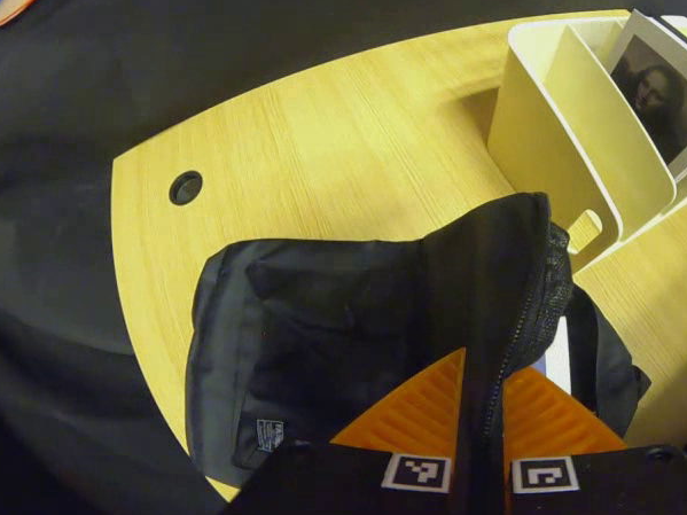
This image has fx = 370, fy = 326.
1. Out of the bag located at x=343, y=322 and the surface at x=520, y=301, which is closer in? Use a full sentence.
The nearer to the camera, of the bag located at x=343, y=322 and the surface at x=520, y=301, is the surface at x=520, y=301.
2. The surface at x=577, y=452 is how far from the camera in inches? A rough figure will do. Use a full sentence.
The surface at x=577, y=452 appears at a camera distance of 3 in.
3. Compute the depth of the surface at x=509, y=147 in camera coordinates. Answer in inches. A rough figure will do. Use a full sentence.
By my estimate, the surface at x=509, y=147 is 14 in from the camera.
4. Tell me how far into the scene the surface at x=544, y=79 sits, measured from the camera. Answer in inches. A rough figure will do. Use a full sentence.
Relative to the camera, the surface at x=544, y=79 sits at a depth of 13 in.
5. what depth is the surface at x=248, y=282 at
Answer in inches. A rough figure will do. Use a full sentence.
The camera is separated from the surface at x=248, y=282 by 14 in.
